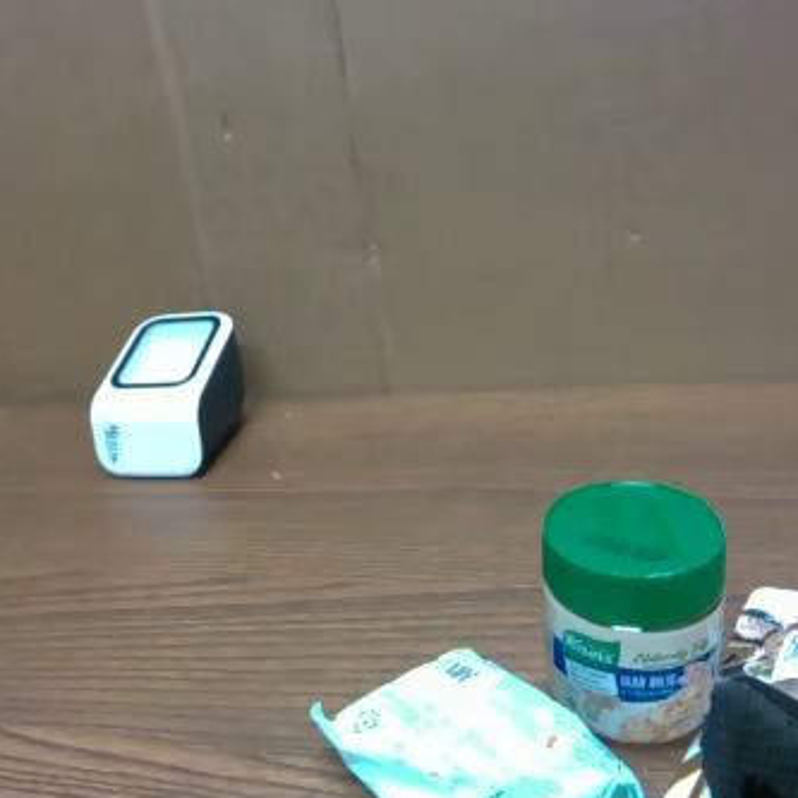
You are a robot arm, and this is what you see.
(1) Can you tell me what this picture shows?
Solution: It shows a jar, a crinkled packet, a white and dark boxy object and part of another packet on a brown surface in front of a plain backdrop.
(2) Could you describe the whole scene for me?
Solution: A few items sit on a brown wood-grain surface with a plain grey-brown backdrop behind them. A white and dark boxy object stands at the back left, while a Knorr jar and a pale crinkled packet are nearer the front. Part of another packet and a dark gripper finger show at the right edge.
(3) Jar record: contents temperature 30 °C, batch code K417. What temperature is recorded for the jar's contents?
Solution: 30 °C
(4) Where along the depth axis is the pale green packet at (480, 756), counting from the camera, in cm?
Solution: 27.9 cm
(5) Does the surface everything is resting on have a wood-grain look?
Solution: Yes, the surface has a brown wood-grain look.
